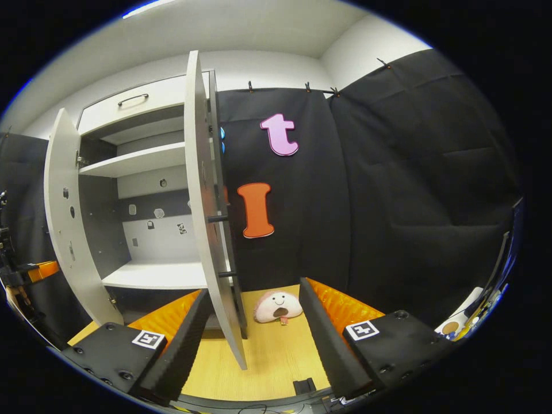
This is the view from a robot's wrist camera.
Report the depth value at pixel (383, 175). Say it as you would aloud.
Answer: Eight hundred seventy-two millimetres.
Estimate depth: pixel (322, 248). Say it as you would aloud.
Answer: One thousand one hundred sixteen millimetres.
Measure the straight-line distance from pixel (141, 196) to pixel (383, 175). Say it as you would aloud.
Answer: One thousand one hundred eighty-seven millimetres.
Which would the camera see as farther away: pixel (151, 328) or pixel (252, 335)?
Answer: Pixel (252, 335).
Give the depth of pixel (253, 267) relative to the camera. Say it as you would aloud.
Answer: One thousand forty-seven millimetres.
